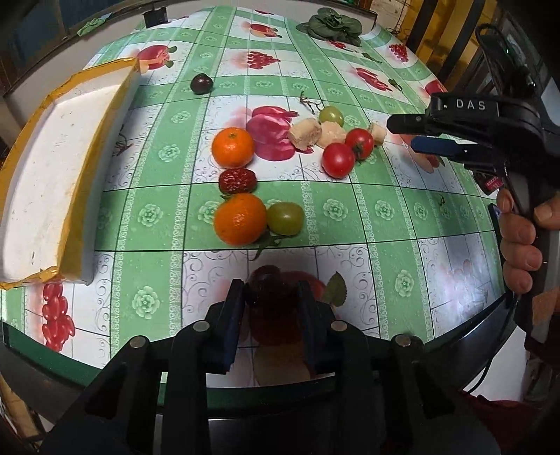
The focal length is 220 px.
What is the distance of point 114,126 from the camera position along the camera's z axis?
16.0 cm

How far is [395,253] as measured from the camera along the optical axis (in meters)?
0.163

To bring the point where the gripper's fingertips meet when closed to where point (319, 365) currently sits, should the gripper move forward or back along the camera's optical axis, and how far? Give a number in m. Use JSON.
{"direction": "back", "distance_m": 0.067}

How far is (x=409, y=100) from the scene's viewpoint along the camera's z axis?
292mm

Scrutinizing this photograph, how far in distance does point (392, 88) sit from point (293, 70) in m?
0.205

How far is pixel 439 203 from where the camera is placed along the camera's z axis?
194 millimetres

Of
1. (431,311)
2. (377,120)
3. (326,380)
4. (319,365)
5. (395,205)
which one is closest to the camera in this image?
(319,365)

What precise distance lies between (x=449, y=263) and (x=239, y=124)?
0.868 ft

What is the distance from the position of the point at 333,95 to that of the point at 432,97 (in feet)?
0.619

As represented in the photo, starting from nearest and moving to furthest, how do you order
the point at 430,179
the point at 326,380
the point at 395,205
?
the point at 326,380
the point at 395,205
the point at 430,179

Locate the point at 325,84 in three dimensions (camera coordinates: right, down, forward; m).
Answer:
(0.083, -0.215, 0.260)

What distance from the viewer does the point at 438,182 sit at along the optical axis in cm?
20.8

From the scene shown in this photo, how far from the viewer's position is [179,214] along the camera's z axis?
0.158 metres

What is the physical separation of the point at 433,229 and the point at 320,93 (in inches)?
8.77

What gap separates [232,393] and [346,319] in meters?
0.095

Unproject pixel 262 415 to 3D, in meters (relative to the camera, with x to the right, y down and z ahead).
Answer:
(-0.005, 0.124, 0.104)

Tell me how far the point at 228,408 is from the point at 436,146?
0.929 feet

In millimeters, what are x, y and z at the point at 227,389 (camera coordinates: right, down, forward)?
(-28, 105, 111)

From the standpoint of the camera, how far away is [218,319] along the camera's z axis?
0.274 feet

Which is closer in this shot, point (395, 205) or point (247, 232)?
point (247, 232)

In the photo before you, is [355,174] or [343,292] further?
[355,174]

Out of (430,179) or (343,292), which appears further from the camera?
(430,179)

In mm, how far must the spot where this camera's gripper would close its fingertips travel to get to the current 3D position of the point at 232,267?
31

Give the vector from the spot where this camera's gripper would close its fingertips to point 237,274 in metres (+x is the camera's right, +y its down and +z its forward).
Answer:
(-0.022, -0.004, 0.014)

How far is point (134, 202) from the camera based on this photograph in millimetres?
157

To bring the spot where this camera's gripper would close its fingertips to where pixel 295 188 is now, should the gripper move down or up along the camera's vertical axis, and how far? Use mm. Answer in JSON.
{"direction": "up", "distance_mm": 69}

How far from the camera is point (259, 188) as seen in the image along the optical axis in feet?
0.569
